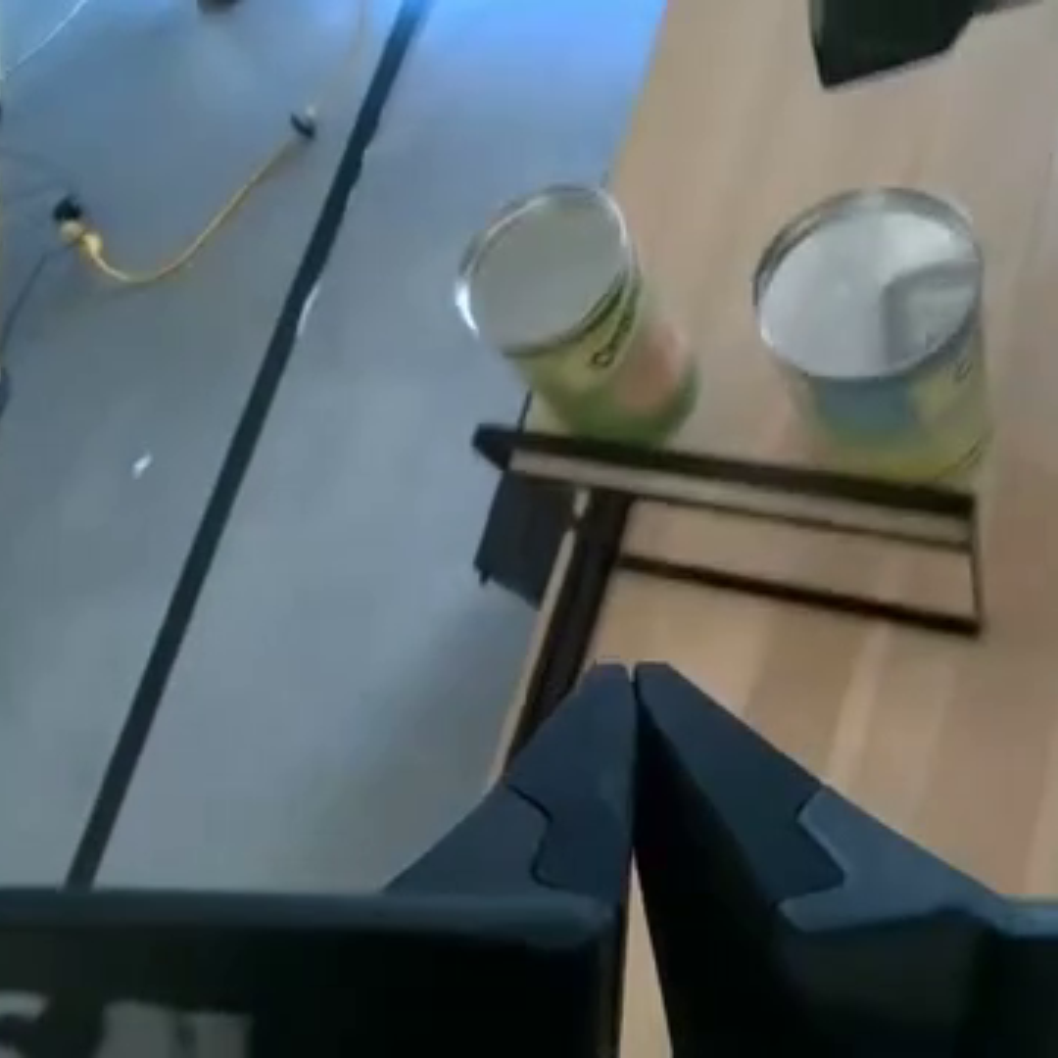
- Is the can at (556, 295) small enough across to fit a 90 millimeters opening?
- yes
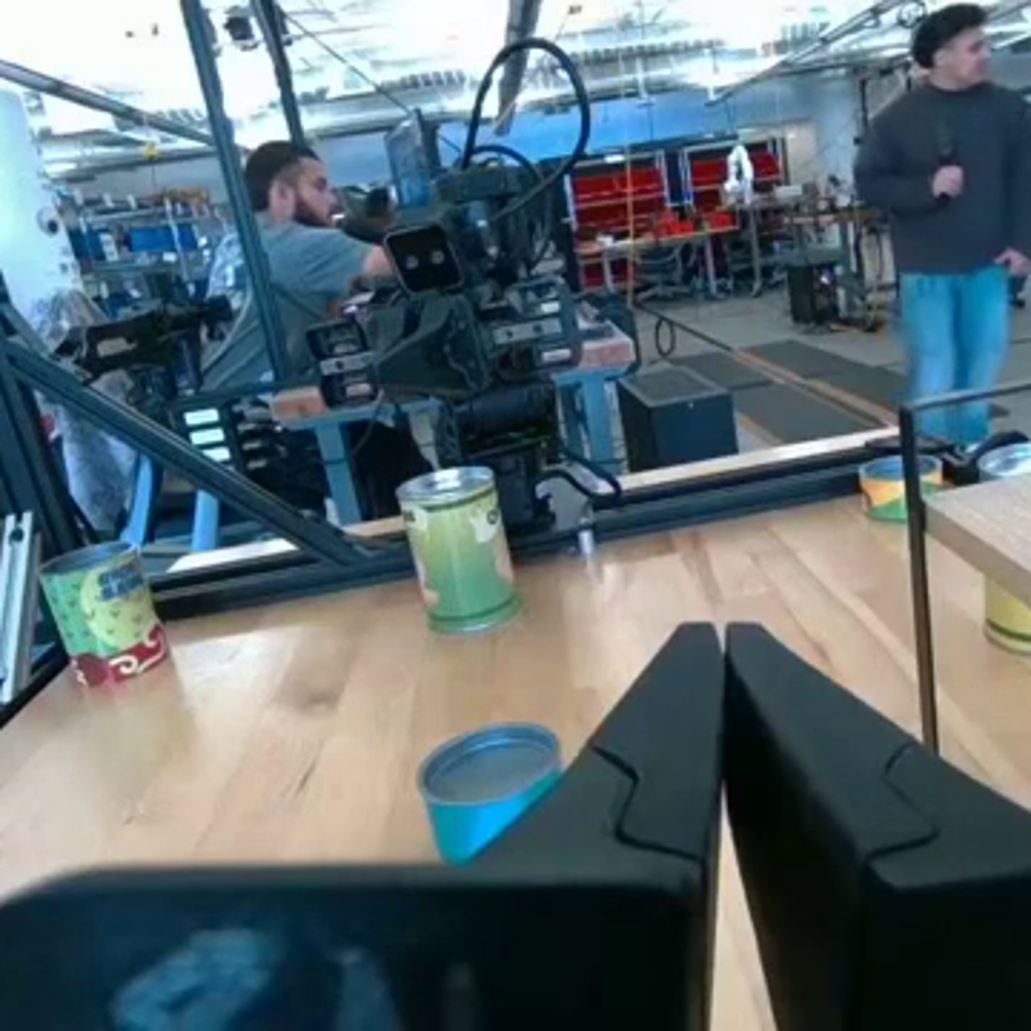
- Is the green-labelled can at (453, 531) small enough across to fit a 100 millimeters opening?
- yes
